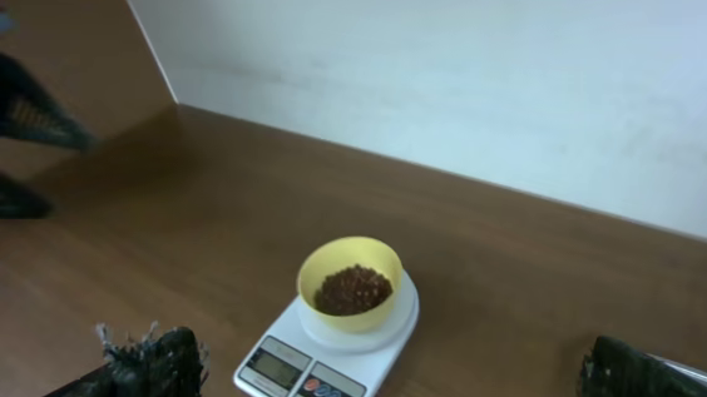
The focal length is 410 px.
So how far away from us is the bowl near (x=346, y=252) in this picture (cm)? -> 51.9 centimetres or so.
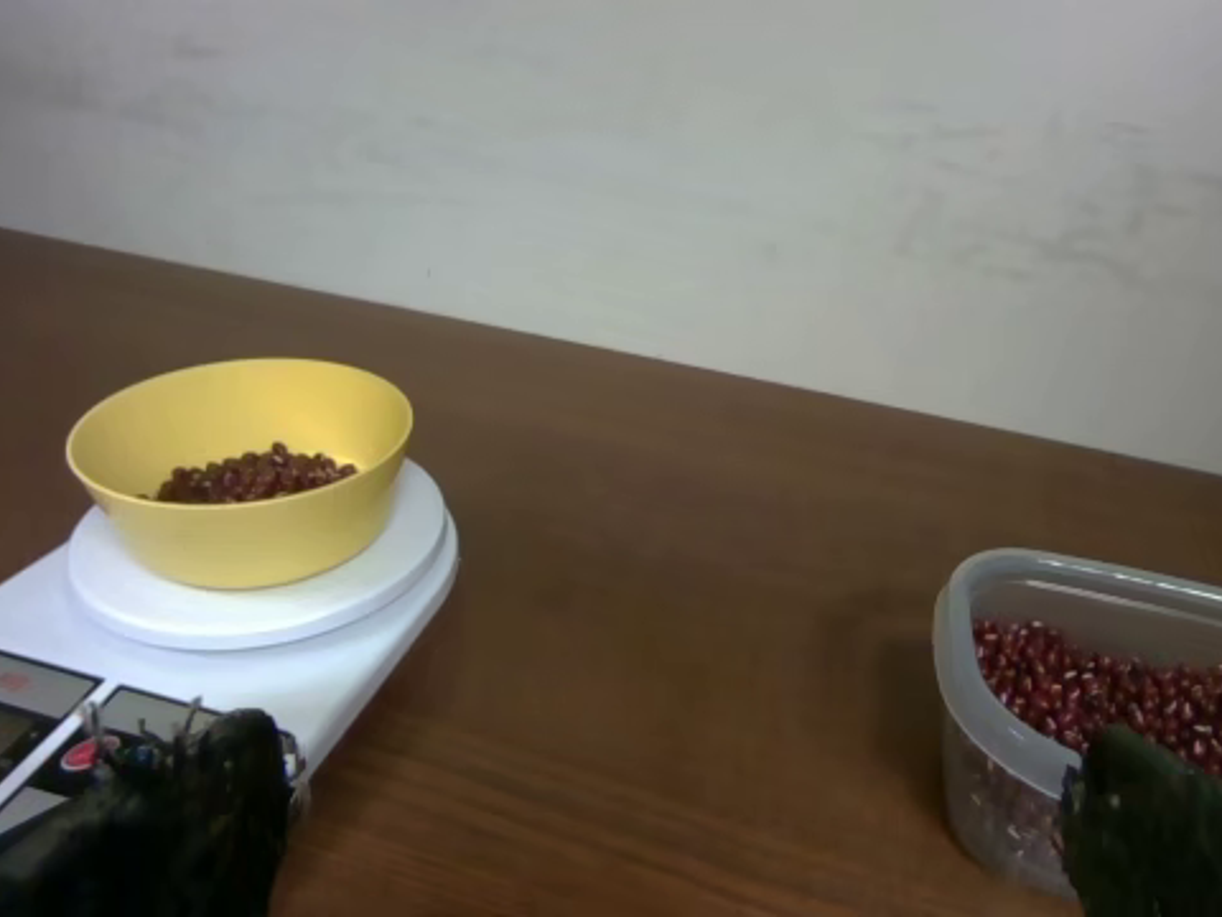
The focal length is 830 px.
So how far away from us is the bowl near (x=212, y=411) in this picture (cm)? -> 35.9 centimetres or so.
